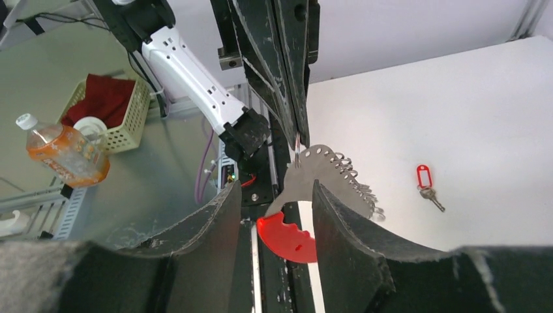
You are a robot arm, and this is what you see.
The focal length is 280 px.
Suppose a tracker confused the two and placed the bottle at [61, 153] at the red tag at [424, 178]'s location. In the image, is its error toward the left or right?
Right
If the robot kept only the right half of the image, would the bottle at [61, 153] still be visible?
No
